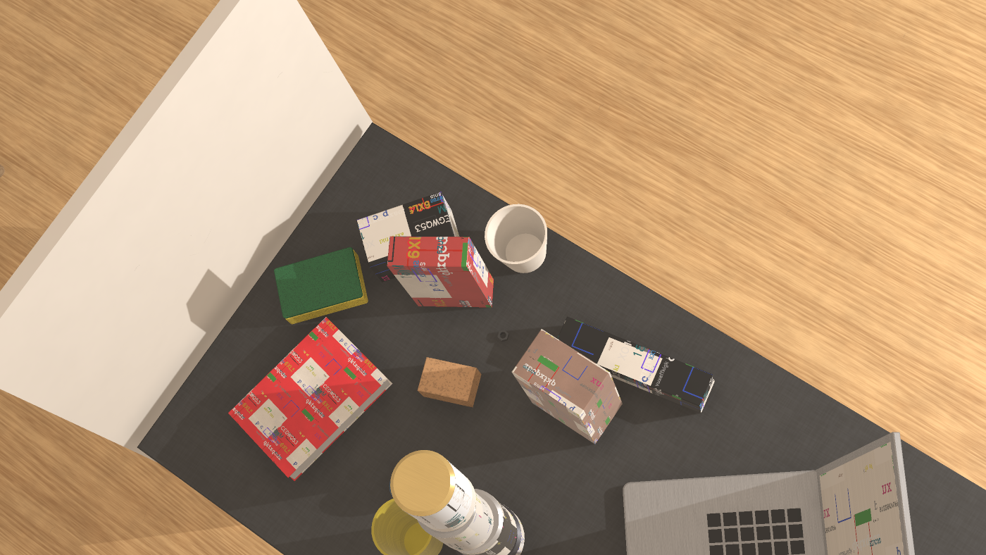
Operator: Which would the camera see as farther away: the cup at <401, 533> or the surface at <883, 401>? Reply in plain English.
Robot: Of the cup at <401, 533> and the surface at <883, 401>, the camera is farther from the surface at <883, 401>.
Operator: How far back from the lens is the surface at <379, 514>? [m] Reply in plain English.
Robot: Looking through the camera, the surface at <379, 514> is about 1.74 m away.
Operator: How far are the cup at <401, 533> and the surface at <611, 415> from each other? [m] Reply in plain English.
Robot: Between the cup at <401, 533> and the surface at <611, 415>, the distance is 0.30 m.
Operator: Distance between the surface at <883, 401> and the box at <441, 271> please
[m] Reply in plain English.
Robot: A string stretched from the surface at <883, 401> to the box at <441, 271> would measure 1.03 m.
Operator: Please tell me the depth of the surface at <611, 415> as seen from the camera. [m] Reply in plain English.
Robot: The z-distance from the camera to the surface at <611, 415> is 1.82 m.
